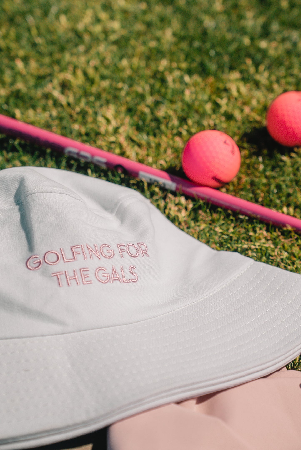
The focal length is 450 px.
Operator: How far into the scene is the dimpled golf ball at (211, 158), counting from the camera? Measure in inches. Roughly is fine.
Robot: 13 in
Operator: How far back from the lens is pixel (117, 89)? Measure in inches. Roughly is fine.
Robot: 16 in
Operator: What's the distance between pixel (117, 89) and the dimpled golf ball at (211, 158)? Measure in inches. Roughly is fine.
Robot: 5 in
Operator: Quick one: depth of pixel (111, 62)? Measure in inches. Roughly is fine.
Robot: 17 in
